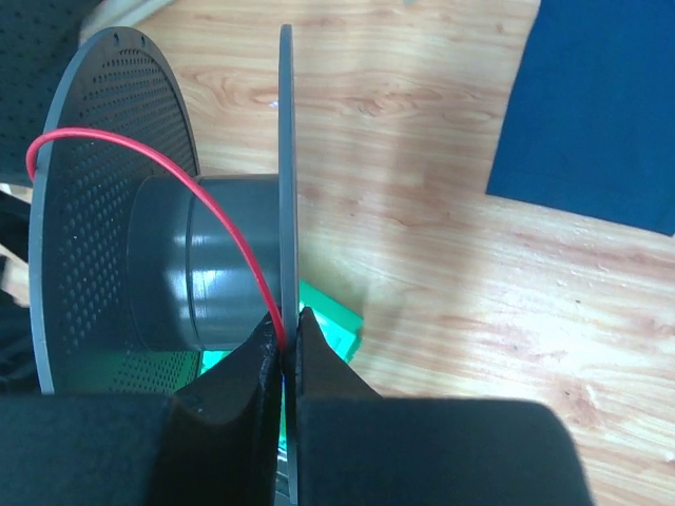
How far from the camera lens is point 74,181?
0.12 metres

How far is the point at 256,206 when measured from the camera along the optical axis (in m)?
0.16

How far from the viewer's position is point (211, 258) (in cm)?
16.0

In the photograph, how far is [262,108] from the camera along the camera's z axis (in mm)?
508

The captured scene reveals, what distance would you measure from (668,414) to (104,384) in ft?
1.54

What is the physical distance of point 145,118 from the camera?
172 mm

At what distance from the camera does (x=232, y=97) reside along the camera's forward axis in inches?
20.36

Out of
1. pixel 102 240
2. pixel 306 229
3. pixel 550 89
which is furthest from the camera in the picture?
pixel 306 229

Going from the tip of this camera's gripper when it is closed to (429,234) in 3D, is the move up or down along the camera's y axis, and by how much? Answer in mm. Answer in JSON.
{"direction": "up", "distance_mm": 37}

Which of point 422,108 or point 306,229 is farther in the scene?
point 306,229

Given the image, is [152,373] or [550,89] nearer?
[152,373]

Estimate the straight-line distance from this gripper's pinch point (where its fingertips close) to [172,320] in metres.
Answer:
0.05

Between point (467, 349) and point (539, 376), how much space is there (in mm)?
69

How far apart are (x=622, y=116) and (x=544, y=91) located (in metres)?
0.07

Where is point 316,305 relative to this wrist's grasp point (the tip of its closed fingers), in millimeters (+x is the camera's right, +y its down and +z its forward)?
(-6, 33, 299)

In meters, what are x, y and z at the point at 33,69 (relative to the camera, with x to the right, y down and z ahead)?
(-0.334, -0.202, 0.472)

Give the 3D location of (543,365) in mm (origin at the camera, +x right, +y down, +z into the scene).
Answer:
(196, 107, 444)

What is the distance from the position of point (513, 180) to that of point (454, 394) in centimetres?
22.0

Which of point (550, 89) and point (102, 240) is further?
point (550, 89)

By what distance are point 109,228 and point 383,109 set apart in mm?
374

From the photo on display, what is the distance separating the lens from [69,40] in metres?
0.50

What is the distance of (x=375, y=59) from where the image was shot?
46.3cm

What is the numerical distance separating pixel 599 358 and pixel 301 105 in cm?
38.6

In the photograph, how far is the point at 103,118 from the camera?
0.14 meters

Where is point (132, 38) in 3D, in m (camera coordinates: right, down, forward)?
(-0.075, -0.078, 0.160)

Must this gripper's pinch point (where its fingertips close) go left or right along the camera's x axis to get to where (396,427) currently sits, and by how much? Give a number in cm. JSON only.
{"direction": "right", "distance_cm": 1.9}

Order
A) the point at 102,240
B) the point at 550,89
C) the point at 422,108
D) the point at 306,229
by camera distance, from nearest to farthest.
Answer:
1. the point at 102,240
2. the point at 550,89
3. the point at 422,108
4. the point at 306,229
